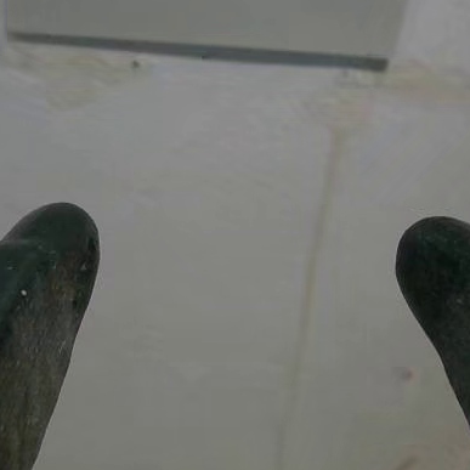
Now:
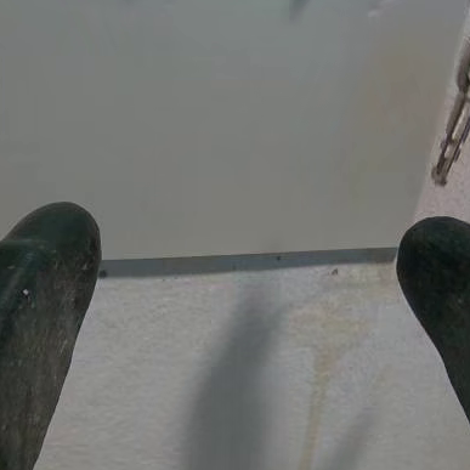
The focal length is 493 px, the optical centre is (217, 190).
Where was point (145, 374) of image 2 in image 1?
[260, 149]
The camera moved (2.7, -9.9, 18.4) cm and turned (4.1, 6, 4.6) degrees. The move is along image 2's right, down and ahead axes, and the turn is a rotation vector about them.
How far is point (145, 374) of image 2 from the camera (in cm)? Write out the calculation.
Match in image 1: (260, 149)
Lens distortion: small
With the camera's turn undone = (260, 149) rotated by (-4.1, -6, -4.6) degrees = (206, 183)
Parallax in y = 183 - 374 = -191 px
Pixels from centre = 183 - 190 = -7 px
Depth = (focal length * move down - pixels from centre * move ahead) / parallax = (493 * (-9.9) - (-7) * 18.4) / (-191) = (-4880.7 - (-128.8)) / (-191) = -4751.9 / (-191) = 24.9 cm
